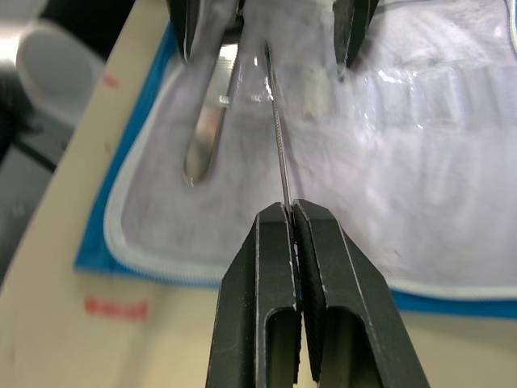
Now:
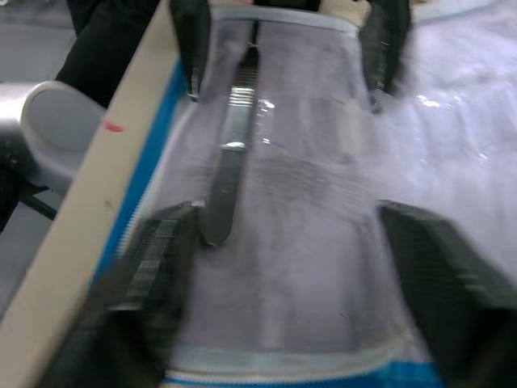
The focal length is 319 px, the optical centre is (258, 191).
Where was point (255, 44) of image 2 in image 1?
[241, 12]
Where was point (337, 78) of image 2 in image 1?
[311, 50]
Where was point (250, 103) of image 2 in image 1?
[232, 66]
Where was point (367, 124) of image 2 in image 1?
[331, 90]
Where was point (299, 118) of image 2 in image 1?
[273, 82]
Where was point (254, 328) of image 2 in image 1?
[220, 241]
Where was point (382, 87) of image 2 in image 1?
[347, 61]
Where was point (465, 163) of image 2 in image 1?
[405, 131]
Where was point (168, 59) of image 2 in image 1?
[162, 19]
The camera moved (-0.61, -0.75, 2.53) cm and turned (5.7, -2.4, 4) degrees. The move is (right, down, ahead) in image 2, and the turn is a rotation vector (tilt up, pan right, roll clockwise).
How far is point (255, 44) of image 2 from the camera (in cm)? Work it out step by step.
Match in image 1: (241, 12)
Lens distortion: small
Without the rotation = (241, 12) rotated by (-5.7, 2.4, -4) degrees = (244, 53)
Disparity in x = 244 - 255 = -11 px
Pixels from centre = 244 - 258 = -14 px
Depth = (focal length * move right - pixels from centre * move ahead) / disparity = (319 * (-0.61) - (-14) * 2.53) / (-11) = (-194.59 - (-35.42)) / (-11) = -159.17 / (-11) = 14.5 cm
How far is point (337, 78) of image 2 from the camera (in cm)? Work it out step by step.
Match in image 1: (311, 50)
Lens distortion: small
Without the rotation = (311, 50) rotated by (-5.7, 2.4, -4) degrees = (314, 82)
Disparity in x = 314 - 337 = -23 px
Pixels from centre = 314 - 258 = 56 px
Depth = (focal length * move right - pixels from centre * move ahead) / disparity = (319 * (-0.61) - 56 * 2.53) / (-23) = (-194.59 - 141.68) / (-23) = -336.27 / (-23) = 14.6 cm
